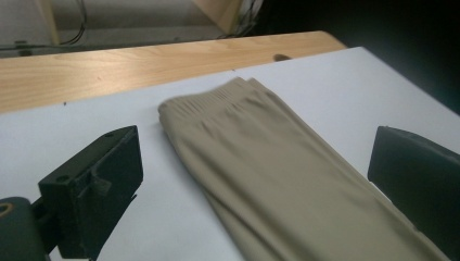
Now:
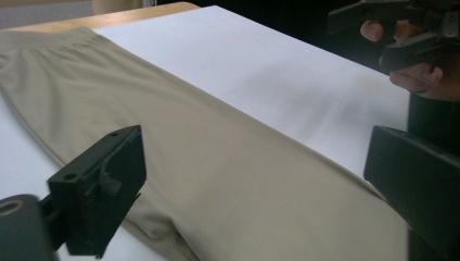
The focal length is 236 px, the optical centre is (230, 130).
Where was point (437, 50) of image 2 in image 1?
out of view
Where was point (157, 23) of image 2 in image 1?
[313, 65]
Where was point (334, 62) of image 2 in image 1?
out of view
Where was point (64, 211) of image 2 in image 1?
on the gripper
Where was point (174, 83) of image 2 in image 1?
[356, 172]
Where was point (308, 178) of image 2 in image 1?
out of view
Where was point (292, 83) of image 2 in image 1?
out of view
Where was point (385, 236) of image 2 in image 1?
out of view
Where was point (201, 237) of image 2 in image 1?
out of view
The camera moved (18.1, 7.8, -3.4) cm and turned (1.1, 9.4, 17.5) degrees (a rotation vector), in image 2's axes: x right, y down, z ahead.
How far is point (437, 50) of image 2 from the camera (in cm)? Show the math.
Match in image 1: out of view, so can't triangulate
Depth ≈ 21.5 cm
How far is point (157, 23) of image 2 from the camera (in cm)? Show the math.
Match in image 1: (313, 65)
Lens distortion: small
Without the rotation = (313, 65) rotated by (-1.1, -9.4, -17.5) degrees = (250, 57)
Disparity in x = 250 - 157 = 93 px
Pixels from centre = 250 - 230 = 20 px
Depth = (focal length × move right - pixels from centre × move ahead) / disparity = (236 × 18.1 - 20 × (-3.4)) / 93 = (4271.6 - (-68)) / 93 = 4339.6 / 93 = 46.7 cm
